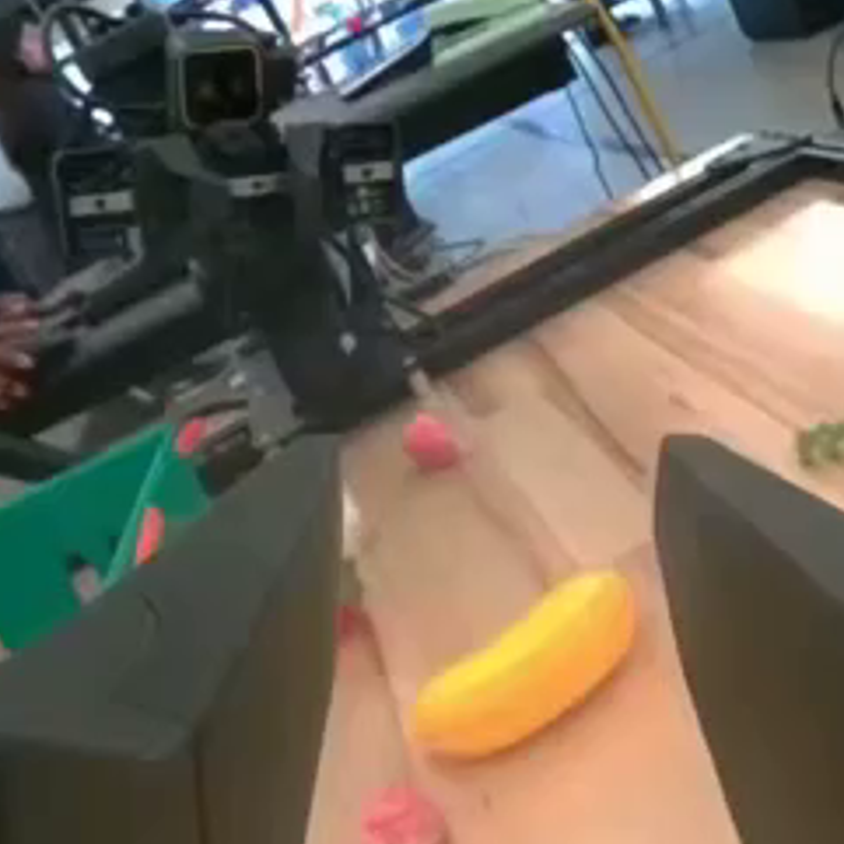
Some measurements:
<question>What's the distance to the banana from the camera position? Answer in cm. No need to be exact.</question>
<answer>39</answer>
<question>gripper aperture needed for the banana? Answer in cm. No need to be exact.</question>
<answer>3</answer>
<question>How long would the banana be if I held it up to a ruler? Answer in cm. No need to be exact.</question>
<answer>9</answer>
